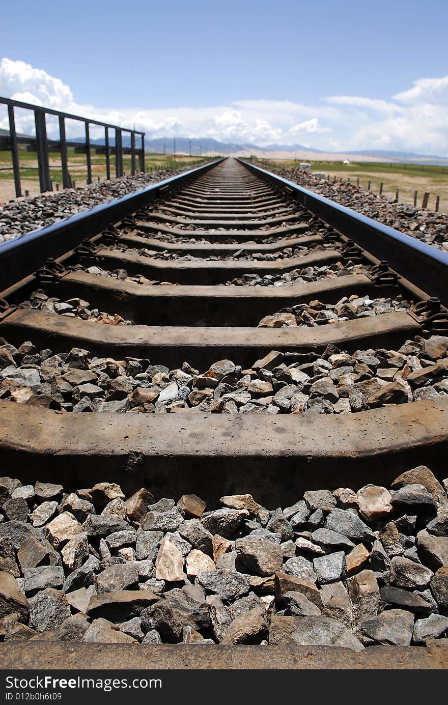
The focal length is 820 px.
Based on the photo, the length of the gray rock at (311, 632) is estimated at 10.1 centimetres.
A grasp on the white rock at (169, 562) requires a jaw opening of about 3.5 centimetres.
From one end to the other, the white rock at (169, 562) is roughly 5.7 centimetres.
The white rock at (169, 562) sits 104.1 centimetres from the camera.
